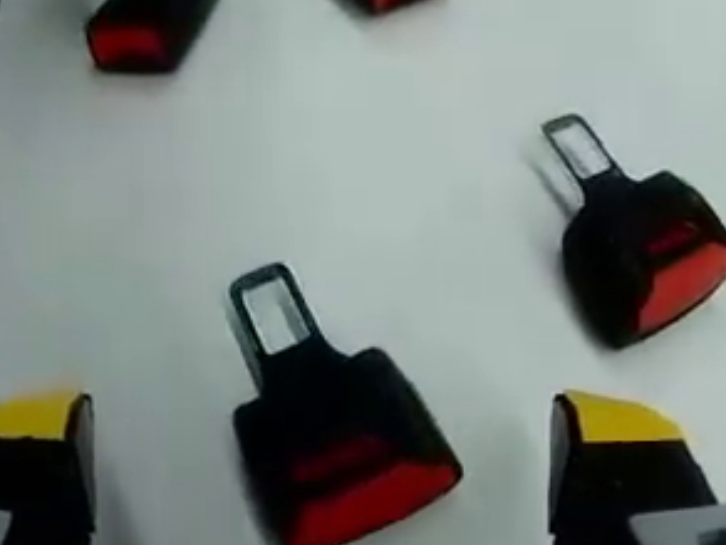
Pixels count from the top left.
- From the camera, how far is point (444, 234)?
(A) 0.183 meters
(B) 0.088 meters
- A
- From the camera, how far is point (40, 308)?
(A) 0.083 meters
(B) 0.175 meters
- B
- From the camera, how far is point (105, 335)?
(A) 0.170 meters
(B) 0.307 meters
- A
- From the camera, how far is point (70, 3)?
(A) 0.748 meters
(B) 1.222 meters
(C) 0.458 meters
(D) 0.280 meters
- D
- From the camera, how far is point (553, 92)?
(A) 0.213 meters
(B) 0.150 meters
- A
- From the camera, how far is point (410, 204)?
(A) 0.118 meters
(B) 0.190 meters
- B
